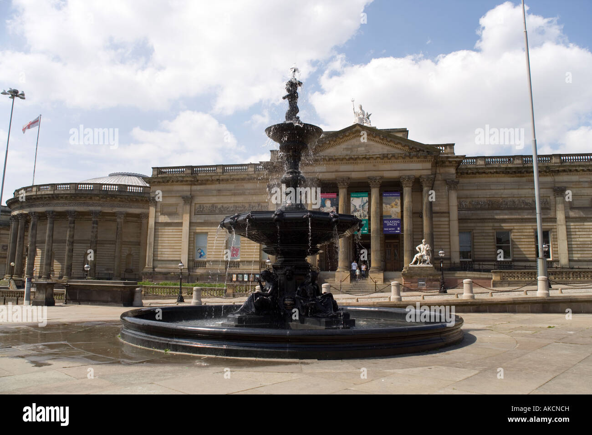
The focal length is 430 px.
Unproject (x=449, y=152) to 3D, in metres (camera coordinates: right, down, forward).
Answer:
(15.69, -6.62, 43.91)

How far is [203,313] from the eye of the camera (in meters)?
14.3

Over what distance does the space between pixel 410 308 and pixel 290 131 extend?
1049cm

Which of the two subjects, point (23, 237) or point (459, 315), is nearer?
point (459, 315)

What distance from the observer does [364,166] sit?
43469 mm

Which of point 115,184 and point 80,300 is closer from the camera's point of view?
point 80,300

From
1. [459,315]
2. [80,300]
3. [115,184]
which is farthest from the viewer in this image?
[115,184]

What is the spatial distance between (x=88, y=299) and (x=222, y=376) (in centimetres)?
2080

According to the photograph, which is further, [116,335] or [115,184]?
[115,184]

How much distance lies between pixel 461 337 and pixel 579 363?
2.90 meters

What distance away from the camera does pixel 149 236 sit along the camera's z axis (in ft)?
164

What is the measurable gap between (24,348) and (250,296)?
4832 mm

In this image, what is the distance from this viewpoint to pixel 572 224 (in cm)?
4269

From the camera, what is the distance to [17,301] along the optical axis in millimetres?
24734

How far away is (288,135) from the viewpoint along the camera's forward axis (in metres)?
12.0

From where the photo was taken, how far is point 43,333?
10977 mm

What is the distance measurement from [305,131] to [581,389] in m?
8.54

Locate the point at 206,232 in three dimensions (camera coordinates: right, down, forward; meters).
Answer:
(-10.22, 1.69, 49.16)

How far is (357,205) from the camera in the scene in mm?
42812

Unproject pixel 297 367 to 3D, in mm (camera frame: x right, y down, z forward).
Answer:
(19, 2449, 7000)

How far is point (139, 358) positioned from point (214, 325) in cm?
347

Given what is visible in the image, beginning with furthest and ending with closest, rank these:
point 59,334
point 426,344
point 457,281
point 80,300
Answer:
point 457,281
point 80,300
point 59,334
point 426,344

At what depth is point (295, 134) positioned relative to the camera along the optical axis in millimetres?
11984
